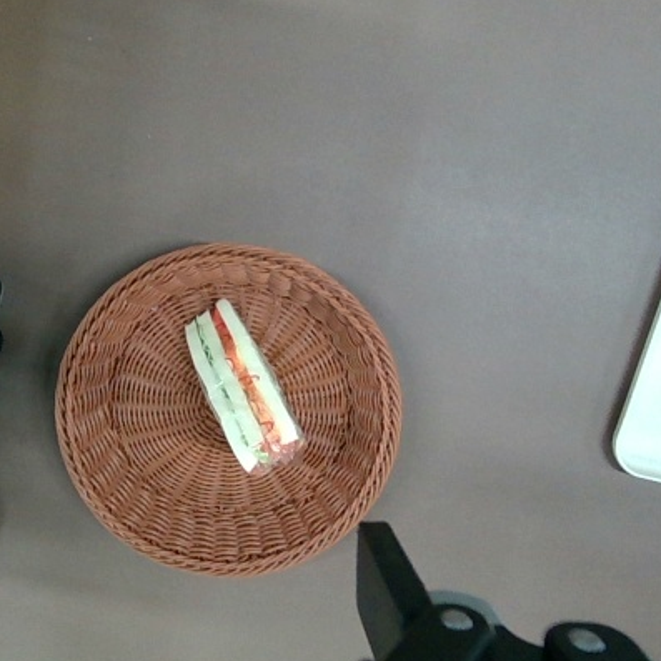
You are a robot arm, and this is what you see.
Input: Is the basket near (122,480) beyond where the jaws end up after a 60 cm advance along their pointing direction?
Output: no
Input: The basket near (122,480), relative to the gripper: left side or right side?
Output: left
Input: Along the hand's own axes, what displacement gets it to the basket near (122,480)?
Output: 10.8 cm left, 16.1 cm down and 39.9 cm forward
